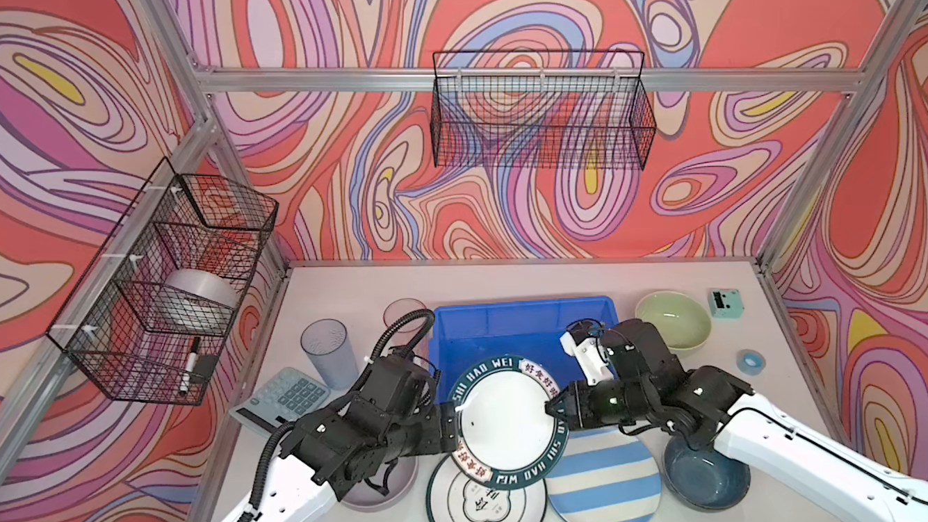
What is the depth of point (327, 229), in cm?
120.6
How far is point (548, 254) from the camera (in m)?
1.28
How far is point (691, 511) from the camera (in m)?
0.83
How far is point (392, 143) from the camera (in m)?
1.05
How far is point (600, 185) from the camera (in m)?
1.14
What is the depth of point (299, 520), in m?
0.47
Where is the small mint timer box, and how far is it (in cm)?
(727, 303), 113.5 cm
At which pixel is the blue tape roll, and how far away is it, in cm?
(746, 369), 104.3 cm
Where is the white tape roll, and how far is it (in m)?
(206, 302), 0.716 m
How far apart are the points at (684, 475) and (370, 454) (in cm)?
60.2
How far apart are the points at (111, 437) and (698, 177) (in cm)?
117.1
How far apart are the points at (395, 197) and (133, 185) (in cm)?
49.9
